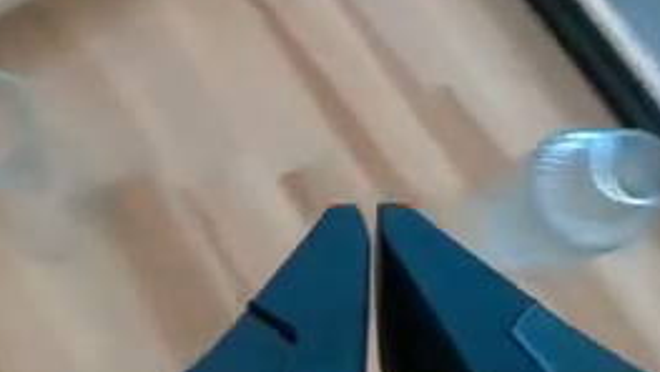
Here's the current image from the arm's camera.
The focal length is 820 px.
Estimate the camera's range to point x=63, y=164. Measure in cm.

around 43 centimeters

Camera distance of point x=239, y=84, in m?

around 0.46 meters

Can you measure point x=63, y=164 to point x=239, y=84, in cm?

around 11 centimeters

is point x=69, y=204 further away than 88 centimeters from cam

no

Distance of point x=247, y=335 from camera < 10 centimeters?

yes

